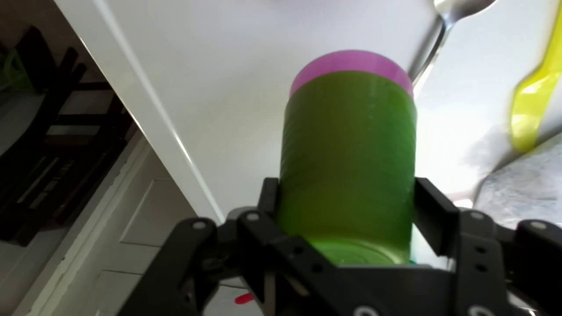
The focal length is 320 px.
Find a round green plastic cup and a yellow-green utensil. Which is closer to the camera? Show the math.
Round green plastic cup: at (348, 150), depth ≈ 13.0 cm
Yellow-green utensil: at (535, 88), depth ≈ 22.3 cm
Compare the depths: 13.0 < 22.3
Closer: round green plastic cup
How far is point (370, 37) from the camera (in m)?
0.218
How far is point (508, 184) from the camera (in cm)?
29.4
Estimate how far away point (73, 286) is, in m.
0.920
